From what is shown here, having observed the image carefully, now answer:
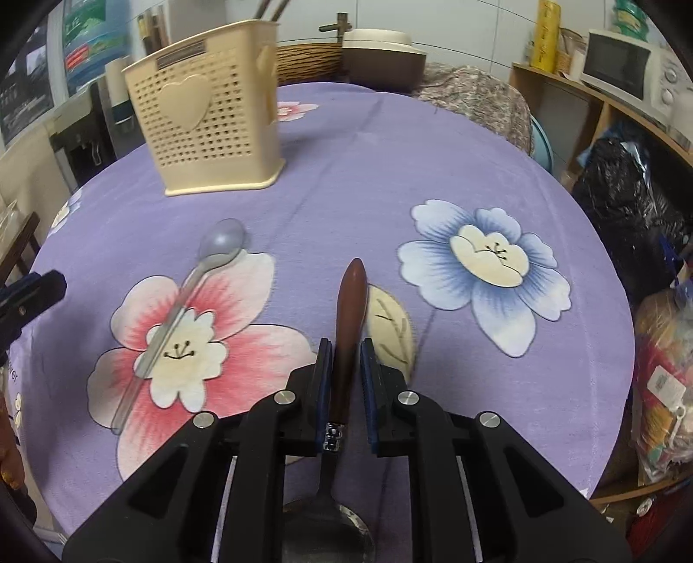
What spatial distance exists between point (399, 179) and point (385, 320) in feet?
0.497

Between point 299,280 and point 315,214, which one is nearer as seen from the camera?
point 299,280

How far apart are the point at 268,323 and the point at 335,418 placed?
0.207 ft

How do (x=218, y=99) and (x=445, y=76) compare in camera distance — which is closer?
(x=218, y=99)

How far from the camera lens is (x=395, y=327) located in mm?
139

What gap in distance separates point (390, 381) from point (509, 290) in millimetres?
117

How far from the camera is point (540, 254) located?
6.94 inches

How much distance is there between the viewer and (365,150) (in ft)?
0.912

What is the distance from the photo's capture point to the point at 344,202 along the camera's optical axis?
21.0cm

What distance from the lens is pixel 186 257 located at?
172 mm

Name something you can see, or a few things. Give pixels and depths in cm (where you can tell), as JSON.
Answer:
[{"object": "metal spoon", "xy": [350, 299], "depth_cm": 14.2}, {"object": "clear plastic spoon", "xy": [181, 303]}]

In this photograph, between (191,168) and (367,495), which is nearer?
(367,495)

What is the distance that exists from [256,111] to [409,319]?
0.192 meters

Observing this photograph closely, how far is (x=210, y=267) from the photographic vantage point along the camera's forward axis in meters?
0.165

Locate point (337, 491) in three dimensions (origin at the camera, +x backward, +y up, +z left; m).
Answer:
(-0.086, -0.090, 0.004)

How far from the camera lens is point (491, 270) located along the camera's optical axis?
16.6 centimetres

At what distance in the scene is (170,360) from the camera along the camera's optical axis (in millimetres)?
121

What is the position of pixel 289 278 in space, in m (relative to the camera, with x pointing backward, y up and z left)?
(-0.160, 0.001, 0.035)
